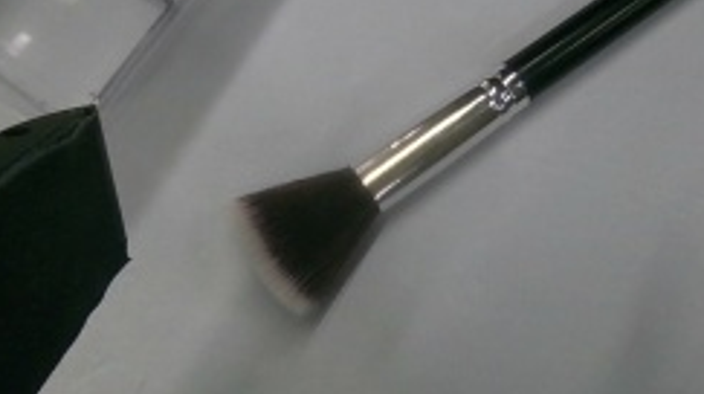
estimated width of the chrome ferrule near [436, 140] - 0.4 in
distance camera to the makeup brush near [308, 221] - 5.5 in
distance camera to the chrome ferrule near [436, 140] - 6.0 in
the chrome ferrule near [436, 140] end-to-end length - 1.8 in
